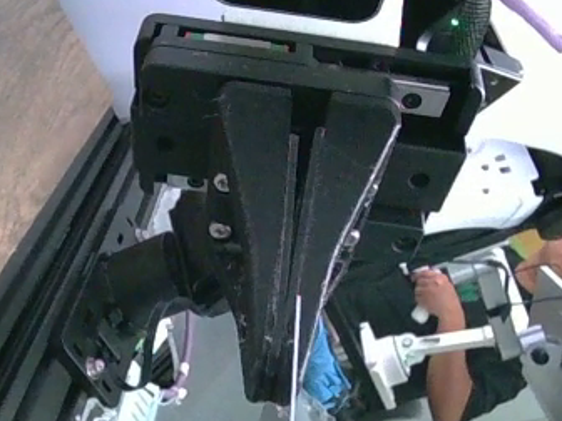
camera range to pixel x=375, y=391 (centimetres)	141.4
pixel x=117, y=326 distance to camera (centimetres)	47.7
spatial distance pixel x=196, y=207 to pixel x=321, y=266 (centimetres)	30.0
depth of pixel x=321, y=266 (centimetres)	15.9
range pixel x=505, y=114 to pixel x=117, y=326 (centimetres)	30.0
